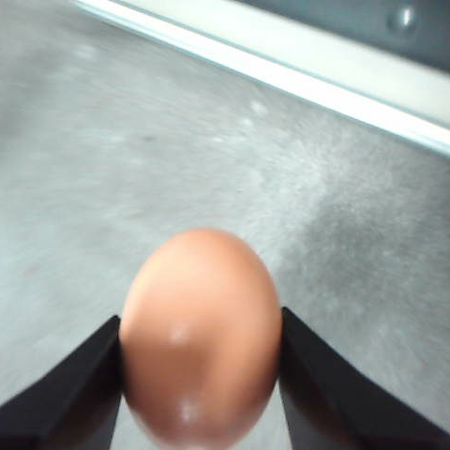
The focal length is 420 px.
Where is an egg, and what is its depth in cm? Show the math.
Position in the image: (202, 323)
Endpoints: (119, 338), (279, 338)
Size in pixels = 279 - 119 = 160 px
True size ~ 4.0 cm
Distance from the camera = focal length * true size / size in pixels = 420 * 4.0 / 160 = 10.5 cm
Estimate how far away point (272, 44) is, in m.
0.209
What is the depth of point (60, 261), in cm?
26.0
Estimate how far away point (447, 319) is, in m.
0.212
